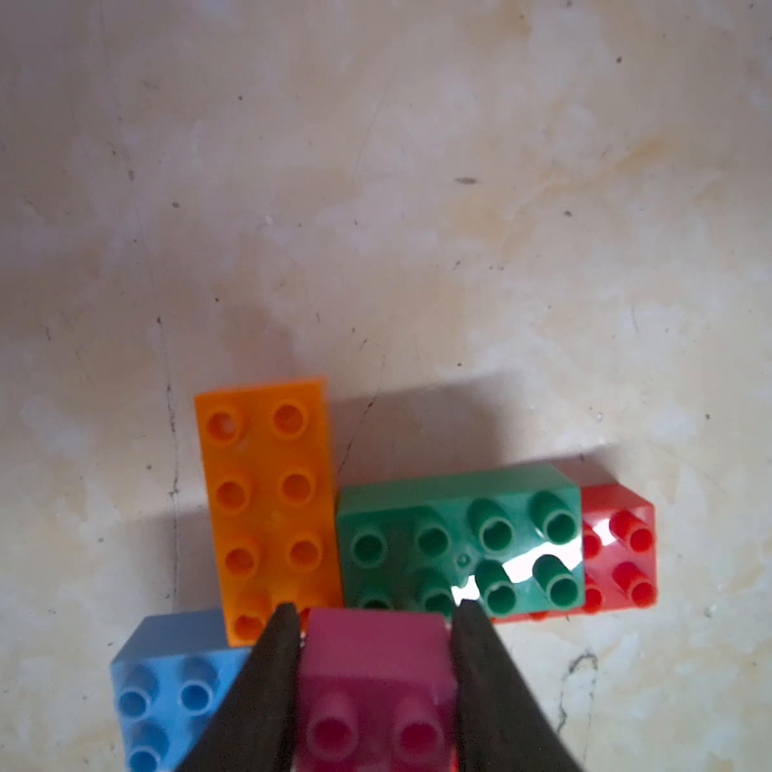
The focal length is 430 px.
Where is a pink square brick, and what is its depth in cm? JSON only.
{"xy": [374, 675], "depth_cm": 7.5}
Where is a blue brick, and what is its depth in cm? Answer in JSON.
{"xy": [163, 694], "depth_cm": 11.5}
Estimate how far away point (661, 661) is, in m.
0.159
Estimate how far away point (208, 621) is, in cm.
12.9
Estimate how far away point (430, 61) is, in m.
0.134
